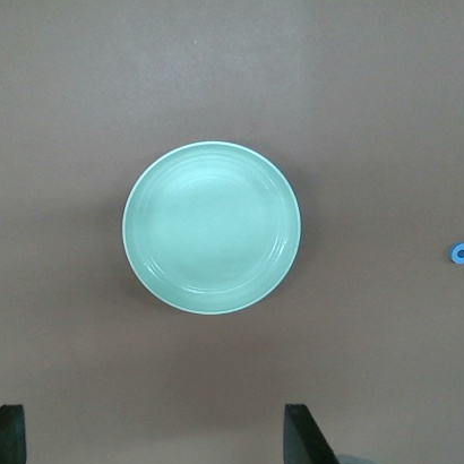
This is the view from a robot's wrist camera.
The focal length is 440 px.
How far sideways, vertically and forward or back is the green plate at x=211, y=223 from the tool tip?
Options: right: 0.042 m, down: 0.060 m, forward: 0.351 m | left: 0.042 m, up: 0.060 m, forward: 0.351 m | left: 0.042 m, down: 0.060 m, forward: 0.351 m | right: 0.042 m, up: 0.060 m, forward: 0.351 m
right: 0.042 m, up: 0.060 m, forward: 0.351 m
